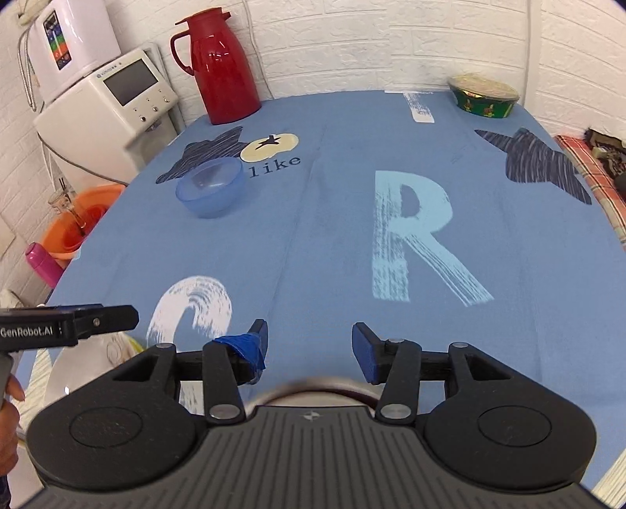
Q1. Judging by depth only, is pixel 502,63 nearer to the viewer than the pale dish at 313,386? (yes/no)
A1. No

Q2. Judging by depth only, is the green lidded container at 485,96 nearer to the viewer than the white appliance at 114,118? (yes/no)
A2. Yes

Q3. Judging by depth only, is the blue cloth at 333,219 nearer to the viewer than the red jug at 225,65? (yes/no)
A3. Yes

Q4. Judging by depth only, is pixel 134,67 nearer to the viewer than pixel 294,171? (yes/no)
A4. No

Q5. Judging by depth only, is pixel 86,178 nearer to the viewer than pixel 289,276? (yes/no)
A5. No

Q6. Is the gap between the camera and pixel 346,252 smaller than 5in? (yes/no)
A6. No

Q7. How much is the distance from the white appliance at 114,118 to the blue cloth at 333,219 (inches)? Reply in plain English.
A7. Approximately 24.2in.

